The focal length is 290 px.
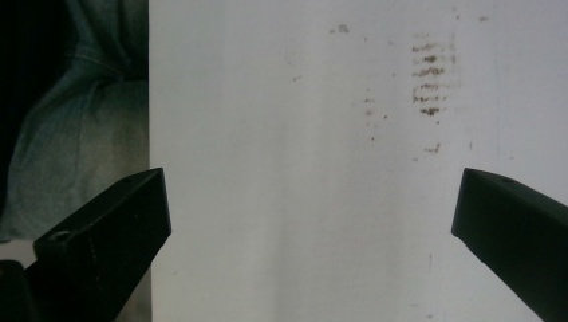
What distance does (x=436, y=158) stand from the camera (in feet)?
0.823

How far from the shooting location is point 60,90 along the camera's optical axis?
1.056 feet

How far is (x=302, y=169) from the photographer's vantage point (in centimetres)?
24.5

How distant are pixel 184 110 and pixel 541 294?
9.23 inches

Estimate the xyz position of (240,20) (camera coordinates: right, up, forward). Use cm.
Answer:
(-3.6, 11.7, 24.3)

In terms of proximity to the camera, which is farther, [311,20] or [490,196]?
[311,20]

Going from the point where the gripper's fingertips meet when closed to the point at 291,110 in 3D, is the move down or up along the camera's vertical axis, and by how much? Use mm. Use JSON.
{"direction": "up", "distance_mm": 48}

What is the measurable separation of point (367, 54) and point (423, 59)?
1.96 inches

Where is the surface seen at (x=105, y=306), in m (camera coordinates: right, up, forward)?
(-0.041, -0.034, 0.067)

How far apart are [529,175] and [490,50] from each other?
11.5 centimetres

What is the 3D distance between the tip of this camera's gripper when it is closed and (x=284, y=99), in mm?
144

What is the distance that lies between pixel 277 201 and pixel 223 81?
4.34 inches

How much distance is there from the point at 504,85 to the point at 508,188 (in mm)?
236

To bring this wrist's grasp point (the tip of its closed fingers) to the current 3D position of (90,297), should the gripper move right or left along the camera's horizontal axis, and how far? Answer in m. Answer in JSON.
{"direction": "left", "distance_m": 0.050}

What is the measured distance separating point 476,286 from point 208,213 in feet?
0.788

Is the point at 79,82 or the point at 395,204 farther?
the point at 79,82

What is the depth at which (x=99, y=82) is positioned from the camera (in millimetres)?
356

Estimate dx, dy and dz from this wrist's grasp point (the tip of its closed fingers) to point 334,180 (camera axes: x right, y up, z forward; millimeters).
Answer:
(34, -10, 134)

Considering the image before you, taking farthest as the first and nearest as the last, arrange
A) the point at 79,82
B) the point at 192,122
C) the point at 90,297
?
the point at 79,82 → the point at 192,122 → the point at 90,297

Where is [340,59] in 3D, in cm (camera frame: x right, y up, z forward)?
(4.9, 8.6, 24.7)

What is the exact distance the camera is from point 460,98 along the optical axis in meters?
0.252

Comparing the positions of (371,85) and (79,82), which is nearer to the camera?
(371,85)

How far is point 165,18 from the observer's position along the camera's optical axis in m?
0.240

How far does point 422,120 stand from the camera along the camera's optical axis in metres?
0.250

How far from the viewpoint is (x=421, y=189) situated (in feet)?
0.822

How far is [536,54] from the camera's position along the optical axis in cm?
25.5

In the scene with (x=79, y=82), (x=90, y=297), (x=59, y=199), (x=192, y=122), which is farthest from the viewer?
(x=79, y=82)
